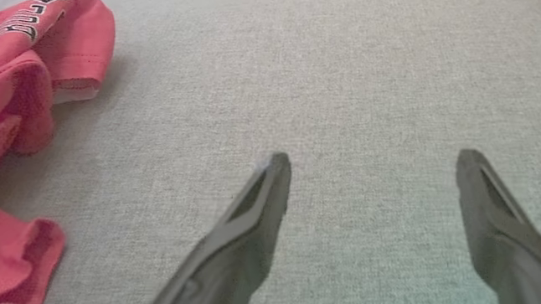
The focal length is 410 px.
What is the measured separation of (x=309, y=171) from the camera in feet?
0.632

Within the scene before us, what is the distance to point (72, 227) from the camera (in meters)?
0.204

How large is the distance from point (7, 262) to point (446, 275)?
17.2 cm

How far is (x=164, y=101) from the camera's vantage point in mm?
255

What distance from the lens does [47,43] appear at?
0.856 ft

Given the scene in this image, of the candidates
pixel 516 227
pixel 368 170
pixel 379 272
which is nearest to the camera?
pixel 516 227

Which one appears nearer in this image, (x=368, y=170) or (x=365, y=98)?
(x=368, y=170)

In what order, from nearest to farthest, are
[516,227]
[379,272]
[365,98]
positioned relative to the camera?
[516,227]
[379,272]
[365,98]

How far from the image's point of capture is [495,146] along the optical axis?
177 millimetres

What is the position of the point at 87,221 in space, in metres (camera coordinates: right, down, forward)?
(-0.078, 0.030, 0.205)

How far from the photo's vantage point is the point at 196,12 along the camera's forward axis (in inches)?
13.71

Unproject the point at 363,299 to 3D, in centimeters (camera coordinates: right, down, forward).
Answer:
(3.3, 5.4, 15.0)

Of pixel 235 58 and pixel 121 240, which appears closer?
pixel 121 240

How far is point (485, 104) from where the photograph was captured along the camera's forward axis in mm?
197

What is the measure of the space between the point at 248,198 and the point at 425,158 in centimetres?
11.5

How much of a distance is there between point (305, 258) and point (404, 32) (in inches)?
6.80

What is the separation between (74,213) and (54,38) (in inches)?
4.43

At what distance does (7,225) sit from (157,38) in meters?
0.168

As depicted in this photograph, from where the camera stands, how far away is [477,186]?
0.083 metres

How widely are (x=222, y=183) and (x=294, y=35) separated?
5.20 inches

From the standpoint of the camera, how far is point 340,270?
0.521 feet

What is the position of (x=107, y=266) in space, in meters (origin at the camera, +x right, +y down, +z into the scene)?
(-0.064, 0.046, 0.187)
